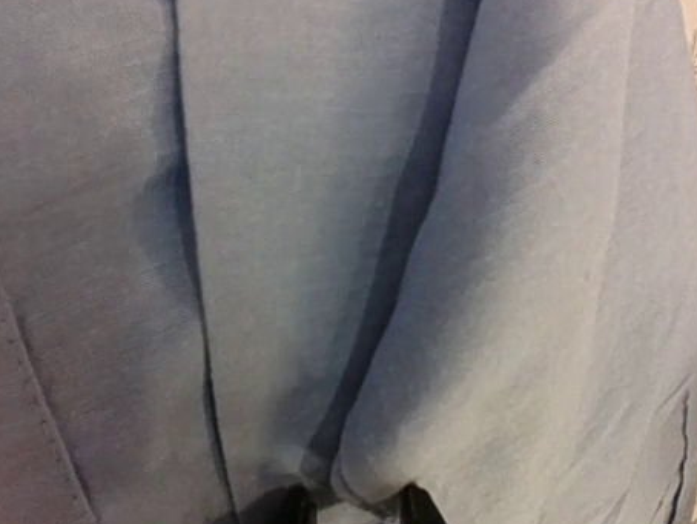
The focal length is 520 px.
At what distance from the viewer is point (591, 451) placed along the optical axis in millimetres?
147

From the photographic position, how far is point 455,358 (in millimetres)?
92

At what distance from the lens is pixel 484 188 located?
0.307 ft

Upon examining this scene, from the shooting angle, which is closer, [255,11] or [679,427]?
[255,11]

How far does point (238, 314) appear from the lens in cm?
8.2

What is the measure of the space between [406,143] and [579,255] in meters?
0.051

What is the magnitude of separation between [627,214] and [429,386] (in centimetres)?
10.0

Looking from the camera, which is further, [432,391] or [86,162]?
[432,391]

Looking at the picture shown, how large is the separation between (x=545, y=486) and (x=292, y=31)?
0.429 feet

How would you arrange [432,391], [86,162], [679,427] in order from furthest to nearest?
[679,427], [432,391], [86,162]

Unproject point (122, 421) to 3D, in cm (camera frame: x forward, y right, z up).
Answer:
(7.4, -3.5, -2.5)

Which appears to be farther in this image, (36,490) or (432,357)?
(432,357)

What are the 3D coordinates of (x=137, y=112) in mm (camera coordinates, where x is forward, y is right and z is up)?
(69, -30, 21)

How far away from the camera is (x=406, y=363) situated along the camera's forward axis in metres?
0.092

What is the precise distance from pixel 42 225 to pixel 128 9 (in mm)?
33

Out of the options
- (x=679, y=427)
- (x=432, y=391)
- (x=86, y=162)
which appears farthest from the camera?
(x=679, y=427)

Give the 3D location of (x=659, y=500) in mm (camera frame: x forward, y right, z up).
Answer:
(194, 141, -110)

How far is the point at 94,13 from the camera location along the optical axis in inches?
2.46

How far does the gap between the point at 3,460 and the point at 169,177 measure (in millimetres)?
51

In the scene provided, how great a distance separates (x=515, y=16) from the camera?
93mm

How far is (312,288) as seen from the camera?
88 mm

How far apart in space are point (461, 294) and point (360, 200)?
25mm

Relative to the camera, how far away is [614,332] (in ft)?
0.481
